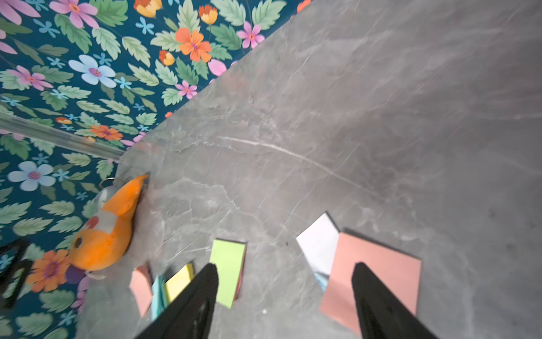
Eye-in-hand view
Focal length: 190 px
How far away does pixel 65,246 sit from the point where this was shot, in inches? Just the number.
23.5
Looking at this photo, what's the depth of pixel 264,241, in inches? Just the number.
10.9
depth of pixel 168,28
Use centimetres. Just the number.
40.8
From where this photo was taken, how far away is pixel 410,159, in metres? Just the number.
0.205
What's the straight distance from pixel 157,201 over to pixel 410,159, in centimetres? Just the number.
54.3
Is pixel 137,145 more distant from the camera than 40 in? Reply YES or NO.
NO
